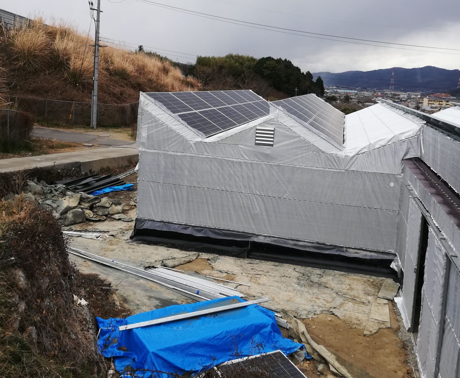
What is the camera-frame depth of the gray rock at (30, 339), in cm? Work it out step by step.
Edges: (27, 328), (37, 352)
Actual span parallel to the image plane ≈ 30.7 cm
Span in the image = √((37 - 27)² + (352 - 328)²) = 26 px
Focal length ≈ 400 px
Depth = focal length · actual span / span in the image = 400 · 30.7 / 26 = 472.3 cm
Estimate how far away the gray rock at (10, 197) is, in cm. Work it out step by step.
Edges: (4, 200), (15, 194)
Actual span parallel to the image plane ≈ 36.3 cm
Span in the image = √((15 - 4)² + (200 - 194)²) = 13 px
Depth = focal length · actual span / span in the image = 400 · 36.3 / 13 = 1116.9 cm
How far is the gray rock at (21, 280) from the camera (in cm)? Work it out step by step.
Edges: (15, 269), (25, 289)
Actual span parallel to the image plane ≈ 30.2 cm
Span in the image = √((25 - 15)² + (289 - 269)²) = 22 px
Depth = focal length · actual span / span in the image = 400 · 30.2 / 22 = 549.1 cm
